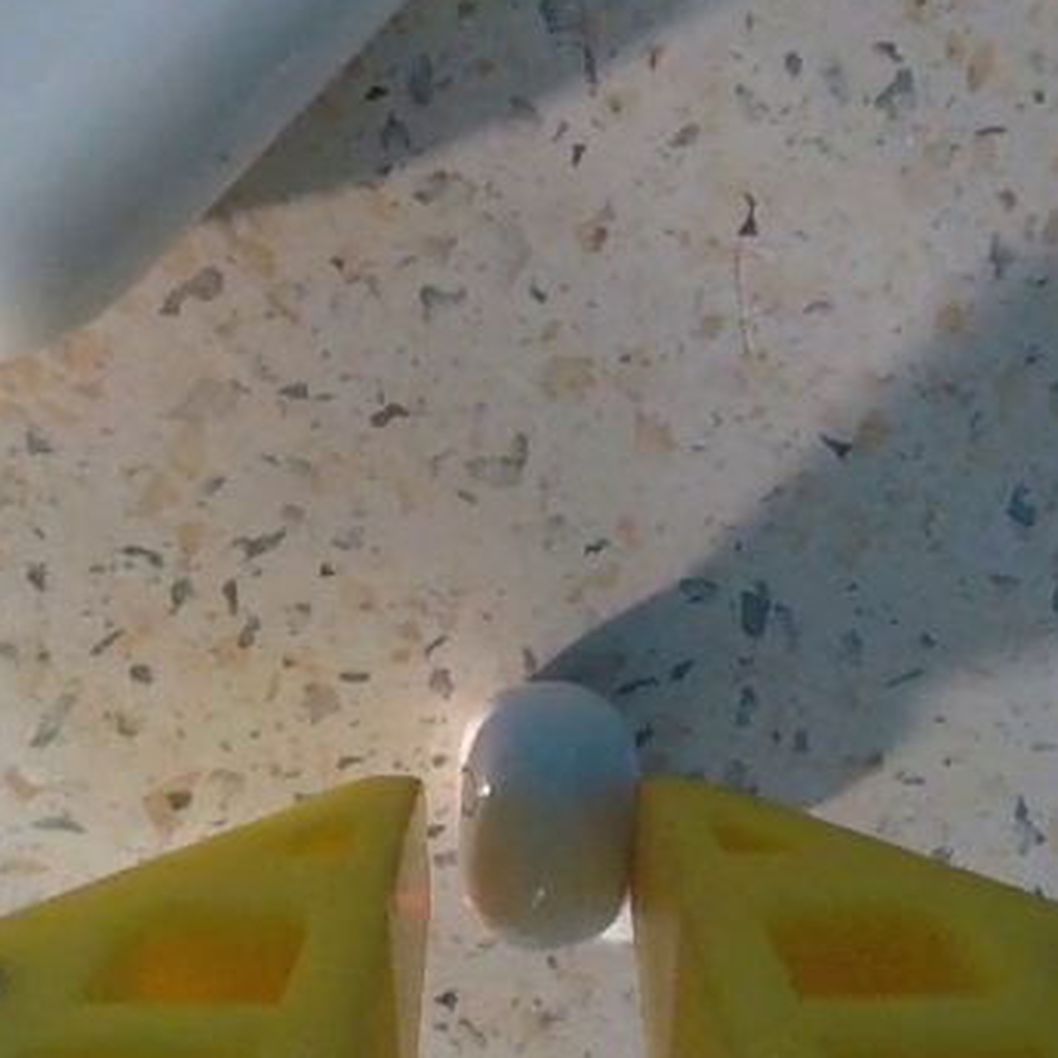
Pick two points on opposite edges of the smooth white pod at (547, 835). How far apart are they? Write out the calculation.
Actual span ≈ 2.1 cm
Edges: (543, 946), (553, 685)
Span in the image = √((553 - 543)² + (946 - 685)²) = 261 px
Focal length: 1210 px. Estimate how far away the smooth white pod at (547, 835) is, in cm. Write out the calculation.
Depth = focal length · actual span / span in the image = 1210 · 2.1 / 261 = 9.7 cm
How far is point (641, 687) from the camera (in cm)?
10.5
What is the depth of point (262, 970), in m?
0.072
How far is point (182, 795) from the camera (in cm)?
9.9
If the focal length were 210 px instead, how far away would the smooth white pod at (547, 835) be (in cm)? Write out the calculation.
Depth = focal length · actual span / span in the image = 210 · 2.1 / 261 = 1.7 cm
